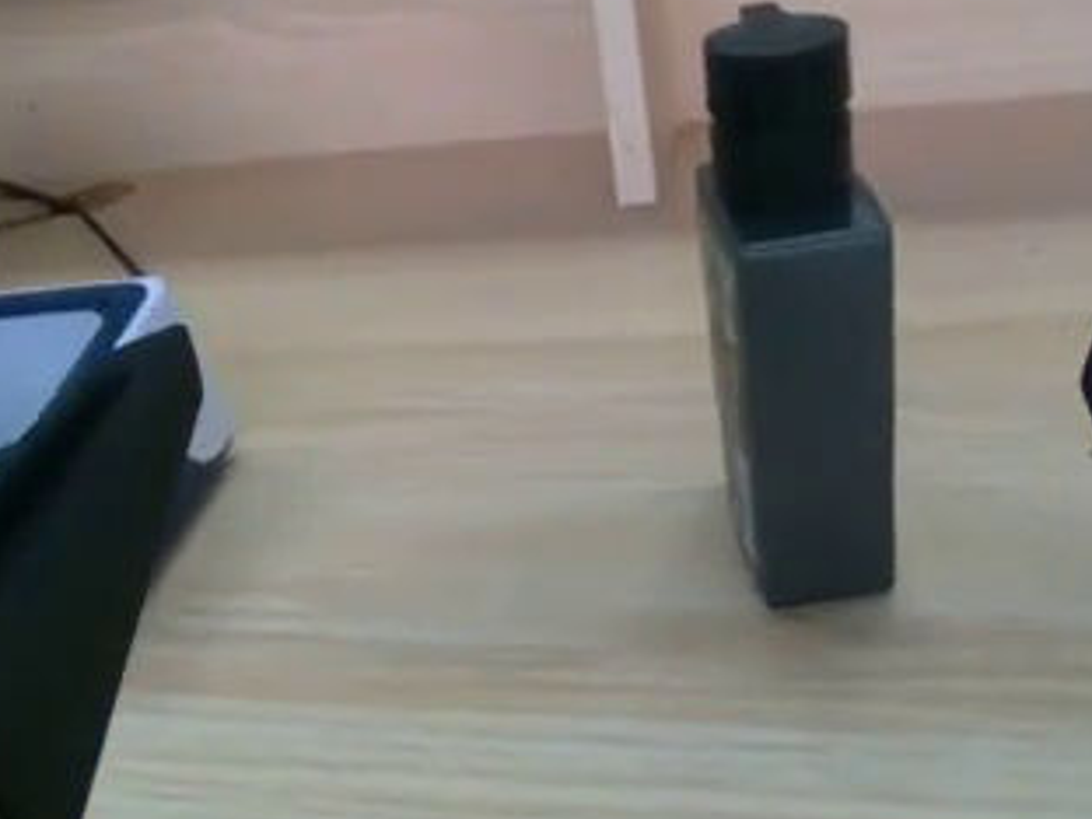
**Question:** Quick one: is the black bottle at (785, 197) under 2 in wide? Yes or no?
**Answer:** Yes

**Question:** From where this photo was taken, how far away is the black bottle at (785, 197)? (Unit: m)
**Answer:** Its depth is about 0.242 m.

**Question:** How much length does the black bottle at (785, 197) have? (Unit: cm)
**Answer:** around 13.9 cm

